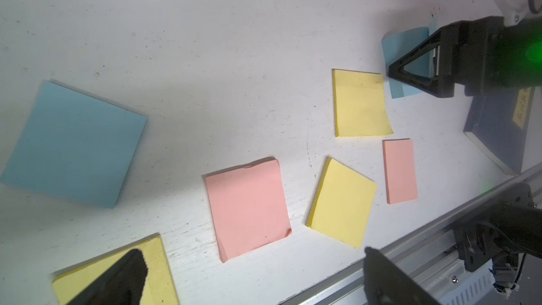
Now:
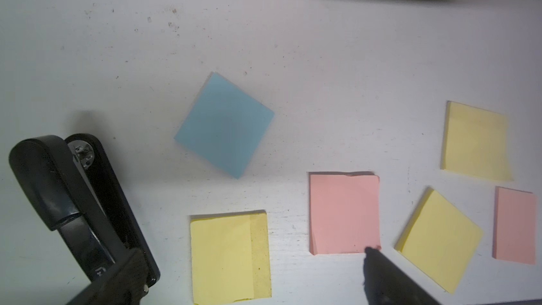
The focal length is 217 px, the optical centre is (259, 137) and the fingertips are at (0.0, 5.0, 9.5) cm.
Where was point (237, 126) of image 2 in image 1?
[99, 143]
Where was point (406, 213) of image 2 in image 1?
[311, 187]
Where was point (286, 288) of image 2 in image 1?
out of view
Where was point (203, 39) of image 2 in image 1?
[20, 36]
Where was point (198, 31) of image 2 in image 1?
[8, 26]
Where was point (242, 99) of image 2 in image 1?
[98, 108]
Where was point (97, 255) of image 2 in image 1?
out of view
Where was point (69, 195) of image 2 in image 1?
out of view
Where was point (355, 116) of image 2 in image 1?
[244, 102]
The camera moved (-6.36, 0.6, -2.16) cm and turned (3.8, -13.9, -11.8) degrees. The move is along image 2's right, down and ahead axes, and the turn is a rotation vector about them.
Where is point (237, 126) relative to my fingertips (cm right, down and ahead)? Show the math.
In image 1: (99, 143)
Lens distortion: small
With the camera's turn undone = (99, 143) rotated by (-3.8, 13.9, 11.8) degrees = (169, 132)
Shift in x = 169 - 237 = -68 px
Pixels from centre = 169 - 259 = -90 px
Depth = (focal length * move right - pixels from centre * move ahead) / shift = (217 * (-6.36) - (-90) * (-2.16)) / (-68) = (-1380.12 - 194.4) / (-68) = -1574.52 / (-68) = 23.2 cm
Right of the camera ≈ -2.2 cm
Down from the camera ≈ -1.1 cm
Offset = (right, down, depth) - fingertips = (-2.2, -1.1, 23.2) - (0.0, 5.0, 9.5) = (-2.2, -6.1, 13.7) cm
Between the fingers? no
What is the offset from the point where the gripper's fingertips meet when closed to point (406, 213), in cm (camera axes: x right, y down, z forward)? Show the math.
In image 1: (311, 187)
Lens distortion: small
With the camera's turn undone = (311, 187) rotated by (-3.8, 13.9, 11.8) degrees = (358, 224)
Shift in x = 358 - 406 = -48 px
Pixels from centre = 358 - 259 = 99 px
Depth = (focal length * move right - pixels from centre * move ahead) / shift = (217 * (-6.36) - 99 * (-2.16)) / (-48) = (-1380.12 - (-213.84)) / (-48) = -1166.28 / (-48) = 24.3 cm
Right of the camera ≈ 16.6 cm
Down from the camera ≈ 8.0 cm
Offset = (right, down, depth) - fingertips = (16.6, 8.0, 24.3) - (0.0, 5.0, 9.5) = (16.6, 3.0, 14.8) cm
Between the fingers? no
